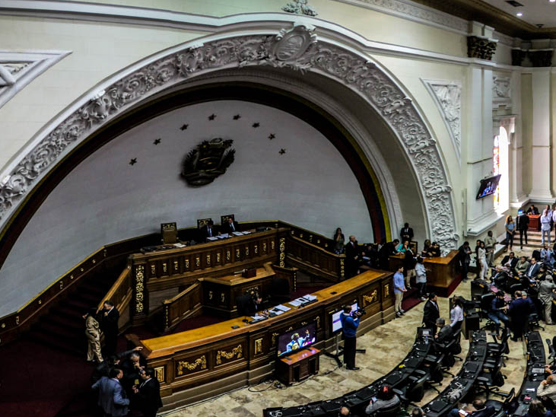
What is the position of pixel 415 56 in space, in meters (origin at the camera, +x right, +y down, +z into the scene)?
(3.35, -3.70, 16.89)

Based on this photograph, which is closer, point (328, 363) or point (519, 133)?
point (328, 363)

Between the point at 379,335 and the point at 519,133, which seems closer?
the point at 379,335

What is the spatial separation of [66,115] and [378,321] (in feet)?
26.6

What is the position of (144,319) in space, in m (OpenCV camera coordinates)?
(-2.86, 2.41, 15.94)

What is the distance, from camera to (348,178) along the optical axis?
19.3m

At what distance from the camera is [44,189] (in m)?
14.0

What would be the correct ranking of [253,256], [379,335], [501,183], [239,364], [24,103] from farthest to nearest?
1. [501,183]
2. [253,256]
3. [379,335]
4. [239,364]
5. [24,103]

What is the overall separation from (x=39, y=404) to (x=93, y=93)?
15.6 feet

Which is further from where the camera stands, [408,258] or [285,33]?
[408,258]

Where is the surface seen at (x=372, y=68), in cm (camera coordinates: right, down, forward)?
(212, -313, 1568)

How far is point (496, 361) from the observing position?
11879mm

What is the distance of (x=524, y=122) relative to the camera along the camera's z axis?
968 inches

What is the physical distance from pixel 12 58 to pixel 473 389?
8380 mm

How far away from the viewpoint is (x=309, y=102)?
17478 millimetres

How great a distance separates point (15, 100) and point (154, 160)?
627cm

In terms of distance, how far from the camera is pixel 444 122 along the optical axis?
18157 millimetres

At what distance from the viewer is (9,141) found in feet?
34.5

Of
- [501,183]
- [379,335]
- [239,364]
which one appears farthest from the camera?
[501,183]

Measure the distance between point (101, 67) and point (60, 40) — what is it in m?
0.69

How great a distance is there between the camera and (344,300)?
14.4 metres

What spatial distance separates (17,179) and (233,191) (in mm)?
8685

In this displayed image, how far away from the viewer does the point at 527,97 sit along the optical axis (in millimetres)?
24311
